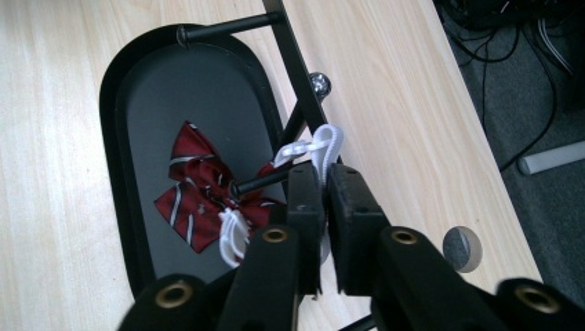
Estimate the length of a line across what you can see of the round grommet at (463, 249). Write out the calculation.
Real size ≈ 4.9 cm
Opposite edges: (447, 233), (478, 264)
Apparent size = √((478 - 447)² + (264 - 233)²) = 44 px
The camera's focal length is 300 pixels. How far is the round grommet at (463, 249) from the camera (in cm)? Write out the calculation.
Distance = focal length · real size / apparent size = 300 · 4.9 / 44 = 33.4 cm
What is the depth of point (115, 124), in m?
0.282
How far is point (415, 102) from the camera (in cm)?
35.6
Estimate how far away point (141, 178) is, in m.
0.279
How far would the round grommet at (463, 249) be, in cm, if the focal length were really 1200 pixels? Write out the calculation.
Distance = focal length · real size / apparent size = 1200 · 4.9 / 44 = 133.6 cm
